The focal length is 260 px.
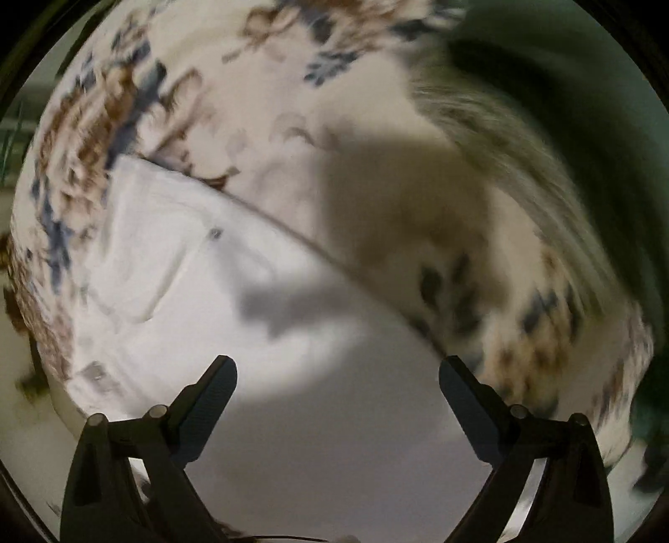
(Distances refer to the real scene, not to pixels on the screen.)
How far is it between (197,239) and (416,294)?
0.12 metres

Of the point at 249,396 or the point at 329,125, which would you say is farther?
the point at 249,396

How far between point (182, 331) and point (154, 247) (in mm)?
55

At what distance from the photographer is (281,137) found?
0.372ft

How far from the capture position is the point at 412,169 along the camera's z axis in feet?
0.38

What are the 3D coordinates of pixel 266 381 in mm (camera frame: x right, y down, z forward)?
(-43, 61, 141)

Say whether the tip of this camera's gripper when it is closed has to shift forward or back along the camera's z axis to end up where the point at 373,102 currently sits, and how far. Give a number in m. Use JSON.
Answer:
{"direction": "back", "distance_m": 0.023}

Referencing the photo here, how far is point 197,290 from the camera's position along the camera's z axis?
13.1 centimetres

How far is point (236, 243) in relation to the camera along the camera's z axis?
125 mm

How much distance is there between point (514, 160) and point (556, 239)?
0.198ft

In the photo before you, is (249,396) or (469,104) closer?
(469,104)

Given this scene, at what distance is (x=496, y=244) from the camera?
122 mm

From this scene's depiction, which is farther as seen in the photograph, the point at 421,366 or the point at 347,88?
the point at 421,366

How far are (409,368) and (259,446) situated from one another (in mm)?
126

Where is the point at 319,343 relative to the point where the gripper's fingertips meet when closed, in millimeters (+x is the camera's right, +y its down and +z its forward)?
(-10, 0, 5)

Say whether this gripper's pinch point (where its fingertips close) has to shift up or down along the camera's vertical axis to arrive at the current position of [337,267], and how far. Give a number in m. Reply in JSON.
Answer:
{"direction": "up", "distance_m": 0.042}

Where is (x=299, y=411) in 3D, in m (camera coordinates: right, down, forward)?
(-0.025, 0.084, 0.147)

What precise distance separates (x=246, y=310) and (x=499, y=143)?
6.53 inches

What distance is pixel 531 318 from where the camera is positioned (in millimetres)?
131

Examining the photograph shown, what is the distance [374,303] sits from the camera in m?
0.13

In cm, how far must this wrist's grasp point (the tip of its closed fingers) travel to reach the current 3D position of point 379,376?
3.4

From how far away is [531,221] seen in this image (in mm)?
118

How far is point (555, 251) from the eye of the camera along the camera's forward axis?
12.1 centimetres

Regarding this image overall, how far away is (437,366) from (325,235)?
10.0 centimetres

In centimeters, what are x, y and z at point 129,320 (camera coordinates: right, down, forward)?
(-15.1, 2.9, 13.6)
